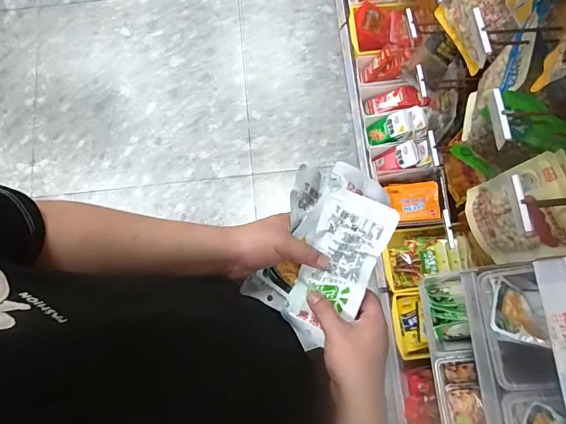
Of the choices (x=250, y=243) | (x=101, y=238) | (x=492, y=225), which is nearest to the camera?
(x=101, y=238)

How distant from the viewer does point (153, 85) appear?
5.264ft

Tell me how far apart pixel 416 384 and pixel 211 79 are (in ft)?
4.07

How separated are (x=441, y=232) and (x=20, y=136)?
60.22 inches

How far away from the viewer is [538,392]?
1.781 feet

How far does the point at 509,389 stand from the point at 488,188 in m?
0.37

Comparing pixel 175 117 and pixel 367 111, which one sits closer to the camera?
pixel 367 111

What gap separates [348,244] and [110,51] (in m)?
1.52

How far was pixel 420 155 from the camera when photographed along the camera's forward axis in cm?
120.9

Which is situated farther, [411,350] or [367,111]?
[367,111]

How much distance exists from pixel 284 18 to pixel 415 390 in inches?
55.12

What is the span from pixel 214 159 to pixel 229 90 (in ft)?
0.91

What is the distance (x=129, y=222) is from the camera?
426 millimetres

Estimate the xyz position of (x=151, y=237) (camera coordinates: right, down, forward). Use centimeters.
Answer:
(-13.3, 2.6, 42.9)

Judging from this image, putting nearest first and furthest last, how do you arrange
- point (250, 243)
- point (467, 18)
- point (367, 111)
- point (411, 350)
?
point (250, 243), point (467, 18), point (411, 350), point (367, 111)

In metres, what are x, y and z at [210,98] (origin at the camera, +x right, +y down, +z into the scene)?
(-0.271, -0.426, 1.569)

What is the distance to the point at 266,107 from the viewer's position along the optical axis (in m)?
1.56

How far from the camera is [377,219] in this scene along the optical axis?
0.47 meters

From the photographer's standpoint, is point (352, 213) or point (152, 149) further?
point (152, 149)

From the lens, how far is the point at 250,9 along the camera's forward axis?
166.0 cm

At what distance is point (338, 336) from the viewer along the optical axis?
444mm

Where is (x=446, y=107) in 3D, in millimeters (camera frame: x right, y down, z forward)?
(424, -271, 1062)

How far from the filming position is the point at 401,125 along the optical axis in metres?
1.22
